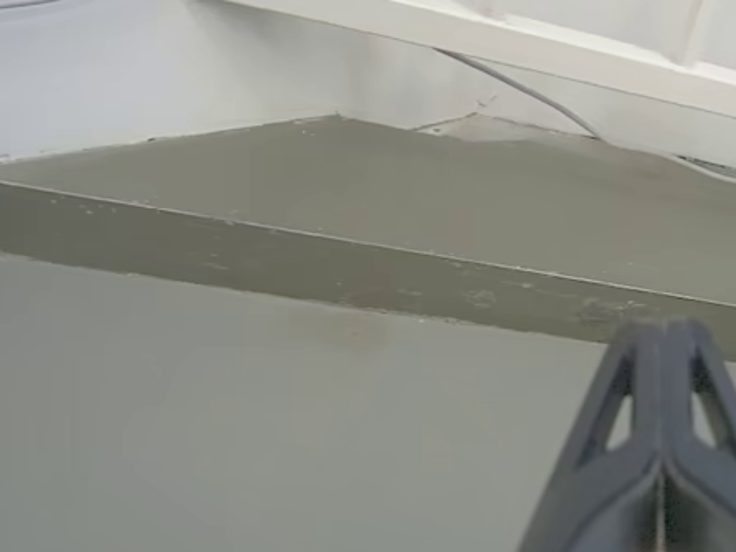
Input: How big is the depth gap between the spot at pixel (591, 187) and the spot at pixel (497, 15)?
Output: 5.6 in
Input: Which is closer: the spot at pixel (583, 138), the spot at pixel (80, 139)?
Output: the spot at pixel (80, 139)
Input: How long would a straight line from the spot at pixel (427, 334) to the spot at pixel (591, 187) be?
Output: 11.1 in
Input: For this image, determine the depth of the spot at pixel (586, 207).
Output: 34.8 in
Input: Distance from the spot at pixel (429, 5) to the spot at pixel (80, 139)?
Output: 13.4 in
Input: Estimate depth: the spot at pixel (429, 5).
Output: 30.9 in
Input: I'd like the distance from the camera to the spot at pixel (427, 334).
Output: 31.6 in
